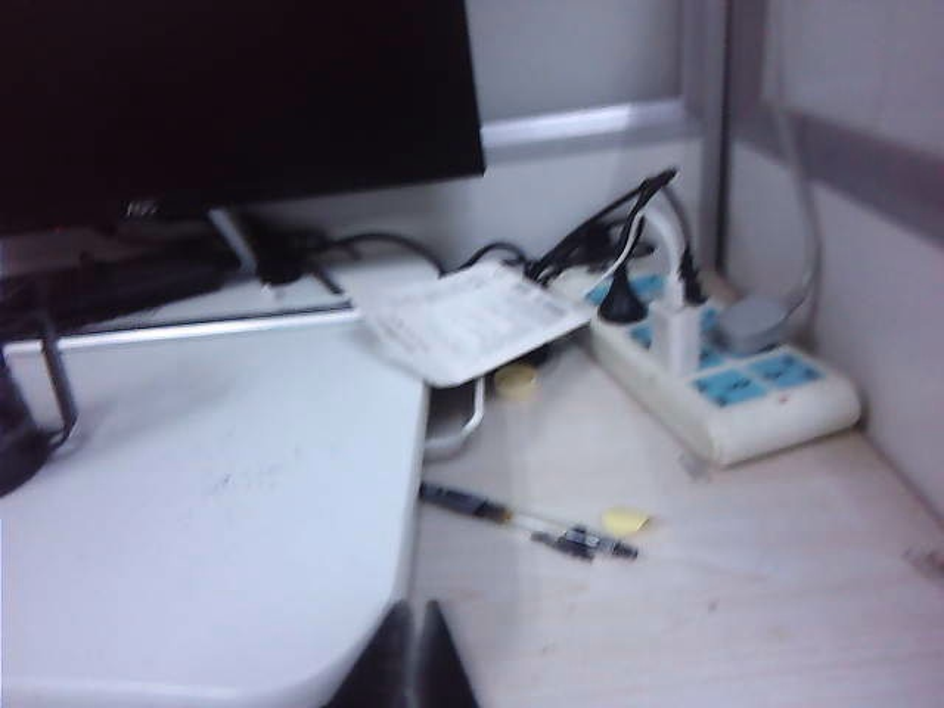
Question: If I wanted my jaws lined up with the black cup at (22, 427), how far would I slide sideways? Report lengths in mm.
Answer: left: 249 mm

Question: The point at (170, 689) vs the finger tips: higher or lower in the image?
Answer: lower

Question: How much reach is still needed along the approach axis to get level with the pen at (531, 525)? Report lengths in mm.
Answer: ~206 mm

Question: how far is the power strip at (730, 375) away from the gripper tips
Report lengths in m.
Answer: ~0.370 m

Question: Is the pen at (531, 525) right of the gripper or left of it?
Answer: right

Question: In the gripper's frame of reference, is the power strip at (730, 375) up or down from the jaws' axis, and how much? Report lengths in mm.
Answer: down: 153 mm

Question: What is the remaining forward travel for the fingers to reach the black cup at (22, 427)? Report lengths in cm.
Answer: ~22.8 cm

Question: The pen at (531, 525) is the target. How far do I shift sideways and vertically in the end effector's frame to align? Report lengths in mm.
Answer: right: 33 mm, down: 196 mm

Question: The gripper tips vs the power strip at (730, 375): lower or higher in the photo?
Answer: lower

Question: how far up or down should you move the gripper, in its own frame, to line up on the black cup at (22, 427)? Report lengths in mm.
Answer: down: 148 mm

